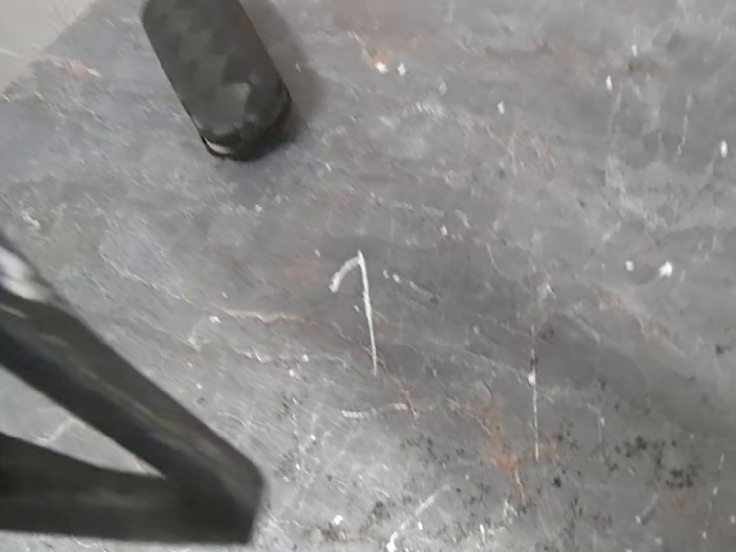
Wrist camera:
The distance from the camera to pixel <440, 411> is 0.296 m.
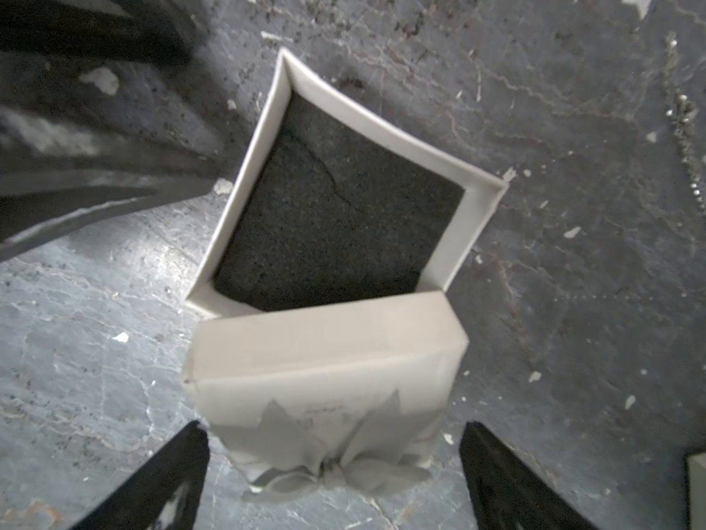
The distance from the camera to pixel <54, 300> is 0.111 m.
